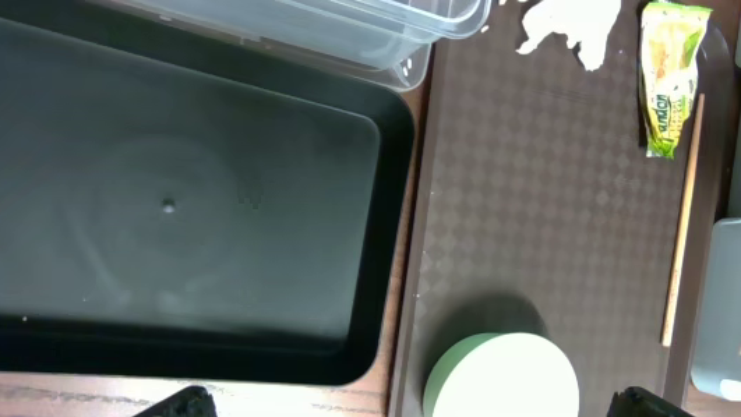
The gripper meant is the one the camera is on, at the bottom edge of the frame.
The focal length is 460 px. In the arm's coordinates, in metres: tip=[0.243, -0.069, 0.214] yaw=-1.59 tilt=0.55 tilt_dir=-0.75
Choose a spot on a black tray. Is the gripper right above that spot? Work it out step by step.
Black tray: at (187, 166)
Spot straight below the gripper: (283, 284)
Gap right in the picture ≈ -0.056 m
Gap up in the picture ≈ 0.074 m
Picture right, in the arm's axes = (cos(yaw), sin(yaw)) = (cos(-1.59), sin(-1.59)) = (-0.019, -1.000)
Picture up, in the arm's axes = (-sin(yaw), cos(yaw)) = (1.000, -0.019)
Move = gap right * picture right + gap up * picture up = -0.056 * (-0.019, -1.000) + 0.074 * (1.000, -0.019) = (0.075, 0.055) m
Goal = tip + move = (0.243, -0.069) + (0.075, 0.055) = (0.318, -0.014) m
Length of the move = sqrt(0.075^2 + 0.055^2) = 0.093 m
Lined up (within 0.02 m)? 0.093 >= 0.02, so no
